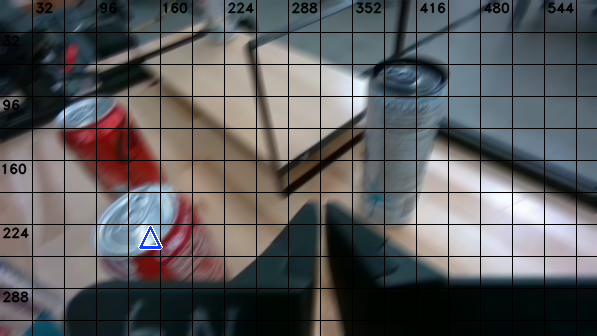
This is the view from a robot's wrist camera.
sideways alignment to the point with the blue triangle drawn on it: Left 9.9 centimetres
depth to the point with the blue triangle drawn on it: 18.2 centimetres
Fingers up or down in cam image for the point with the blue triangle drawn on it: Down
